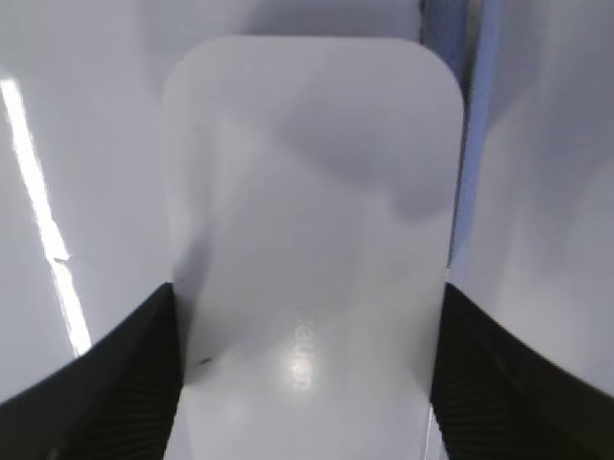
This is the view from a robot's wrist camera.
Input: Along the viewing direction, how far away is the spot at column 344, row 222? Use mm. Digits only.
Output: 97
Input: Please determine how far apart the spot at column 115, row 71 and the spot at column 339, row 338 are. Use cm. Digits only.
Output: 8.6
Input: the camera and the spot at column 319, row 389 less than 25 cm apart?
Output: Yes
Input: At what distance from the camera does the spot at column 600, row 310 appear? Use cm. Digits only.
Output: 15.8
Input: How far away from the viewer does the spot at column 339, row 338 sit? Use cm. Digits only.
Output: 10.6
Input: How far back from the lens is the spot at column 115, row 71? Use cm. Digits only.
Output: 12.0
